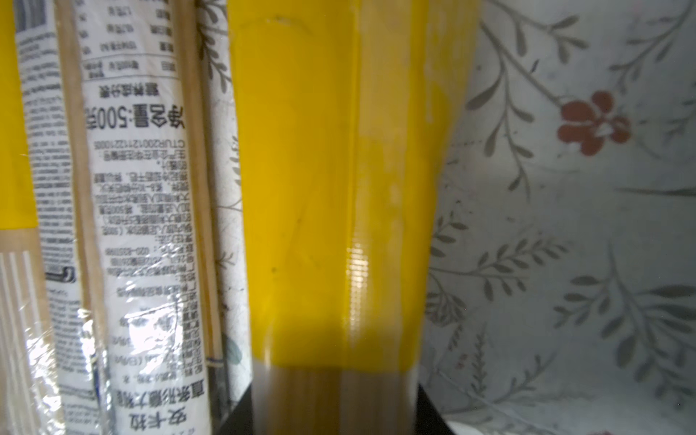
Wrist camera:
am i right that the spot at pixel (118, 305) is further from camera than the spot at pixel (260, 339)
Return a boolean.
true
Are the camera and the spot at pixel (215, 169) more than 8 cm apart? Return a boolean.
true
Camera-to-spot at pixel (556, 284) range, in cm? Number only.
8.3
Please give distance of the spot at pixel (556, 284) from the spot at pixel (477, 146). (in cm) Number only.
5.2
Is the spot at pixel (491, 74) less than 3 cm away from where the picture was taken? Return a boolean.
false
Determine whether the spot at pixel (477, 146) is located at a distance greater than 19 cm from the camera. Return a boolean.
false
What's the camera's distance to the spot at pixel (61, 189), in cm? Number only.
10.2
